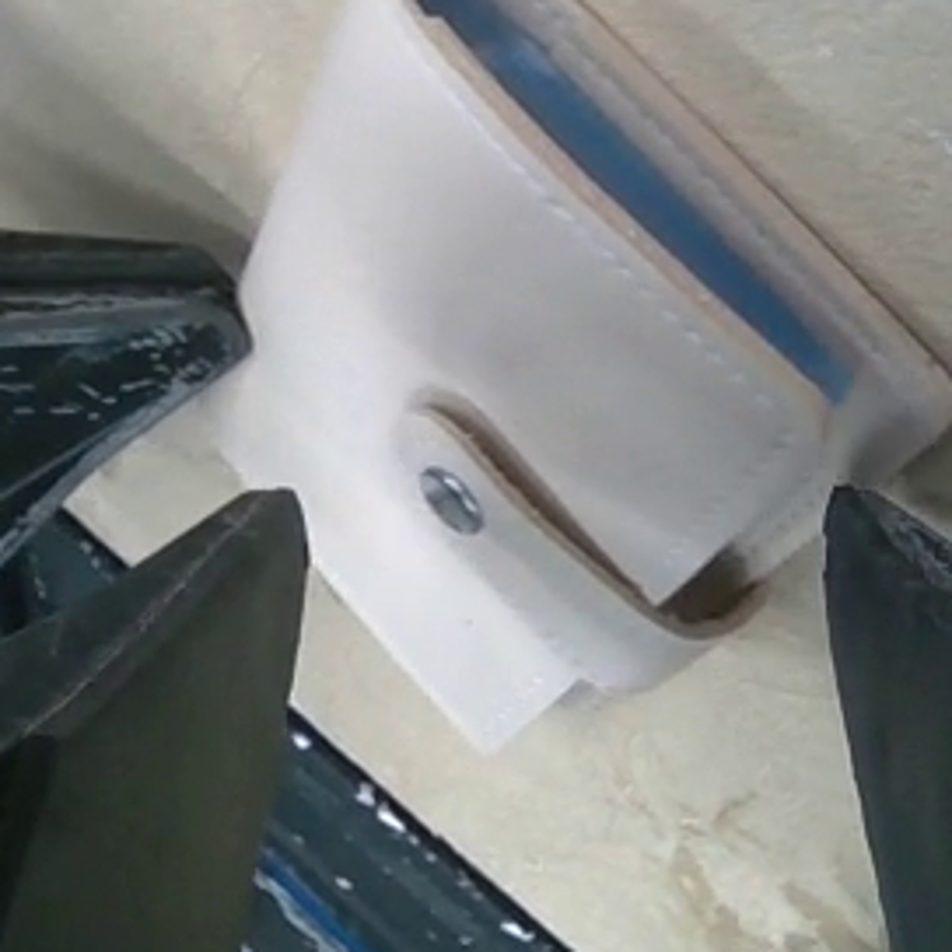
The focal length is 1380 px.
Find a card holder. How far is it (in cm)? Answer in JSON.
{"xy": [523, 278], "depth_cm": 15.0}
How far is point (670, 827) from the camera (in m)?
0.218
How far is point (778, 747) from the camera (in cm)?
19.1
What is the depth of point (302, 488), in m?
0.203
